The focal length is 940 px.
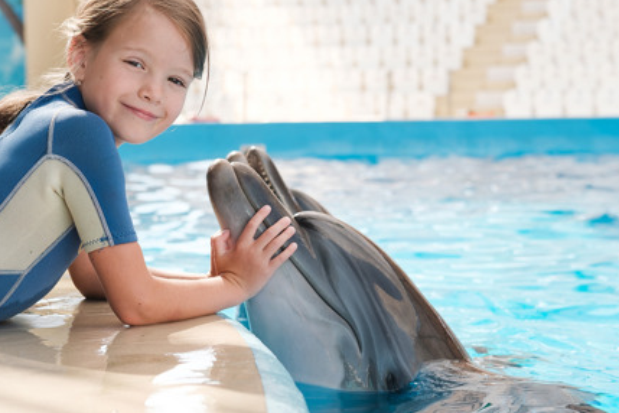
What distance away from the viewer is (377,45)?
15.9 metres

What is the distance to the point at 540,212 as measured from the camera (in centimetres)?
617

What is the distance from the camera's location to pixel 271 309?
196 centimetres

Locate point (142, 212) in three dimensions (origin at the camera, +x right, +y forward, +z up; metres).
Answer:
(-1.10, 6.21, -0.04)

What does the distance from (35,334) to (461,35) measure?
15.3 metres

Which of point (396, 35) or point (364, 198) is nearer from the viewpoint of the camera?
point (364, 198)

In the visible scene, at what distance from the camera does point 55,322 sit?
1950mm

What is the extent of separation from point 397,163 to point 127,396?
29.1 ft

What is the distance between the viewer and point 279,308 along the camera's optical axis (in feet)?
6.40

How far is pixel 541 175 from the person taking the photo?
8.48 m

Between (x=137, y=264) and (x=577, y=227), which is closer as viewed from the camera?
(x=137, y=264)

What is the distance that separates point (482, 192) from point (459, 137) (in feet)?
16.5

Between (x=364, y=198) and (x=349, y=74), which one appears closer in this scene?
(x=364, y=198)

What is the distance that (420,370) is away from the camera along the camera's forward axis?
2.02 metres

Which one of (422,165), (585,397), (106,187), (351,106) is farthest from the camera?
(351,106)

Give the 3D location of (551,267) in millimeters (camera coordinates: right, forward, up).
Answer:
(1121, 4337, -284)

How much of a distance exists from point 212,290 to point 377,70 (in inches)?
530

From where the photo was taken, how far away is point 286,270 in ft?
6.30

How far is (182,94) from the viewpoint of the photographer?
1945 millimetres

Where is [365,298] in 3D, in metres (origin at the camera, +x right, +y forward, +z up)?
(0.12, 1.94, -0.19)

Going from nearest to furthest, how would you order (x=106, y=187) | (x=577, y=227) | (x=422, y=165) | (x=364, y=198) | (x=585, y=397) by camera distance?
(x=106, y=187) < (x=585, y=397) < (x=577, y=227) < (x=364, y=198) < (x=422, y=165)

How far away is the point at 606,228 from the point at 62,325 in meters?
4.13

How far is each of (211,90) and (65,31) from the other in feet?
43.1
